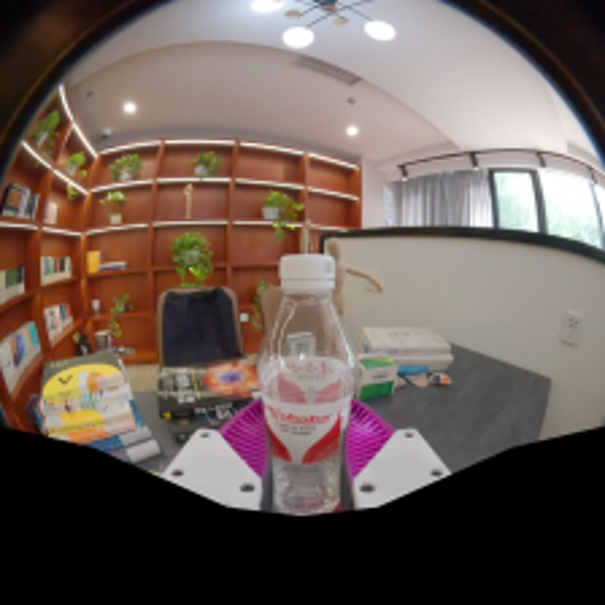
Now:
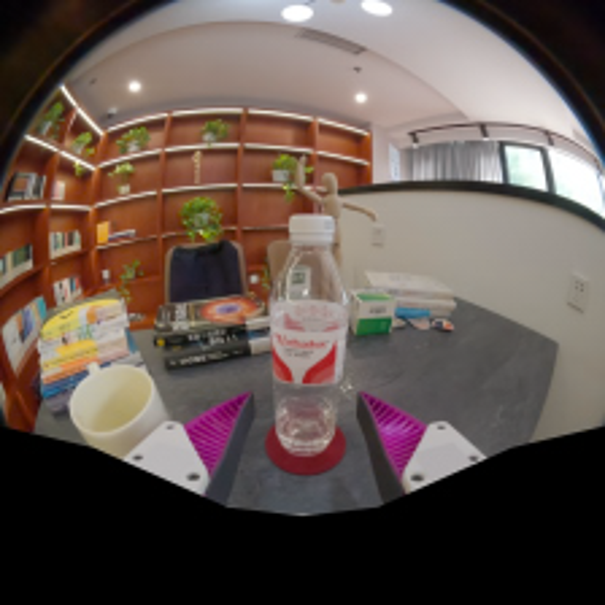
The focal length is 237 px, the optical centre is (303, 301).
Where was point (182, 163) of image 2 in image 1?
[173, 196]
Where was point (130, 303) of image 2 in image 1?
[120, 337]
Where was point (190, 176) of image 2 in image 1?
[181, 210]
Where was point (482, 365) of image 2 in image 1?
[478, 419]
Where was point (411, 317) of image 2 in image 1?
[410, 374]
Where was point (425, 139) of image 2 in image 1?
[414, 171]
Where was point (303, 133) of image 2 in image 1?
[294, 168]
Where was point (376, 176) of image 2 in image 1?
[366, 212]
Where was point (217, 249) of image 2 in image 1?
[210, 297]
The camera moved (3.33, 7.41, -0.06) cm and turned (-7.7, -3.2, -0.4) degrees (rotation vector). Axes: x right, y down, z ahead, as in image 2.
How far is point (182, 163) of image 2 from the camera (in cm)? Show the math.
In image 1: (173, 196)
Lens distortion: too large to triangulate
Estimated depth ~ 183.1 cm
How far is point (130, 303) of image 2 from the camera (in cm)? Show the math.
In image 1: (120, 337)
Lens distortion: too large to triangulate
Estimated depth ~ 202.2 cm
